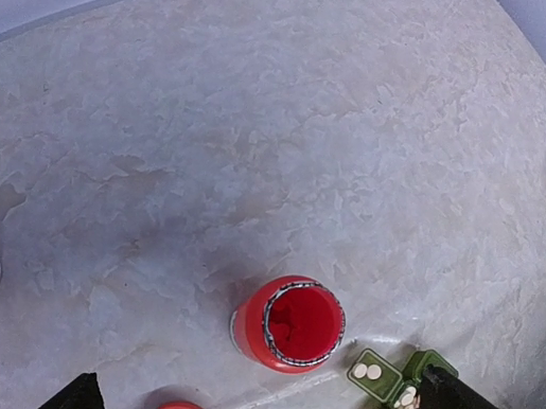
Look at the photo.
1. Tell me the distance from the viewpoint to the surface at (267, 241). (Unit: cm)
Roughly 29.1 centimetres.
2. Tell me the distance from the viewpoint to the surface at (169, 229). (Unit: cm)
Roughly 27.8 centimetres.
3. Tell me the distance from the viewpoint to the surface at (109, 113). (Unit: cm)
Roughly 30.0 centimetres.
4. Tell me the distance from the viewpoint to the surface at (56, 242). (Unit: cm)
Roughly 25.4 centimetres.
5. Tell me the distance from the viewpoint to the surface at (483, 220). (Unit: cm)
Roughly 34.6 centimetres.
